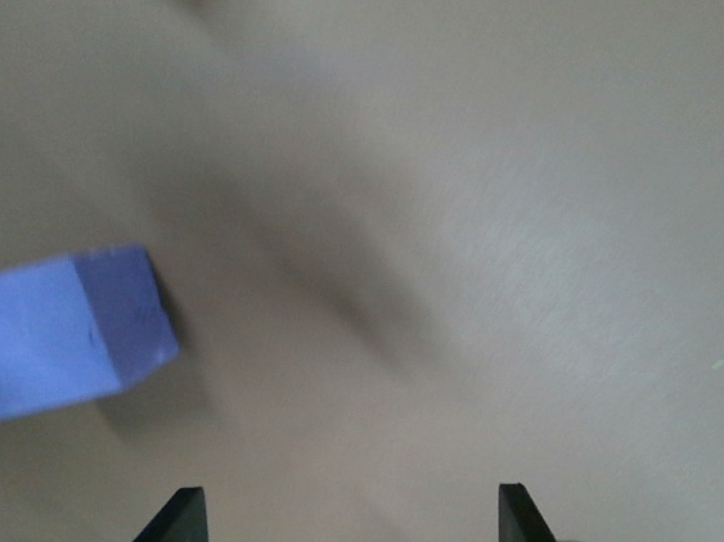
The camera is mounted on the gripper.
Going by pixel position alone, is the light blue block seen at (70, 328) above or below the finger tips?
In the photo, the light blue block seen at (70, 328) is above the finger tips.
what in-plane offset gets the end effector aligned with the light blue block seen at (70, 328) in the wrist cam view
For a straight-on approach to the light blue block seen at (70, 328), shift the end effector 11.6 cm left and 4.8 cm up.
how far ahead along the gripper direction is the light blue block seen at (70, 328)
Along the tool axis, the light blue block seen at (70, 328) sits beyond the tool tip by 4.2 cm.
